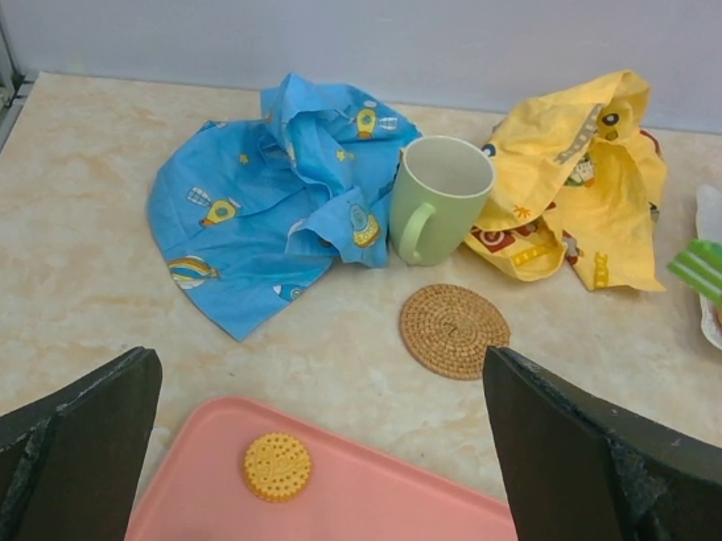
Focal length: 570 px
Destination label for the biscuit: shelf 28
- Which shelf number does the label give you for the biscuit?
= The label gives shelf 28 for the biscuit.
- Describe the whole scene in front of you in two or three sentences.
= My two dark gripper fingers reach in from the bottom over a pale, marbled tabletop. A tray with a single round biscuit is in the foreground, with a round woven mat beyond it and a mug between two crumpled patterned cloths further back. A white item with something green on it is partly cut off at the right edge.
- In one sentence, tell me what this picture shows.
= A tabletop holds two crumpled printed cloths, a mug, a round woven mat and a tray with a biscuit on it, with dark gripper fingers in the foreground.
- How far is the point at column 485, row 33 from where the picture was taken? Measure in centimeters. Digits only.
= 69.8
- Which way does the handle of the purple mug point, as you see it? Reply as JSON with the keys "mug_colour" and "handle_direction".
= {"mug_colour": "light green, not purple", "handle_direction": "toward me and slightly left"}
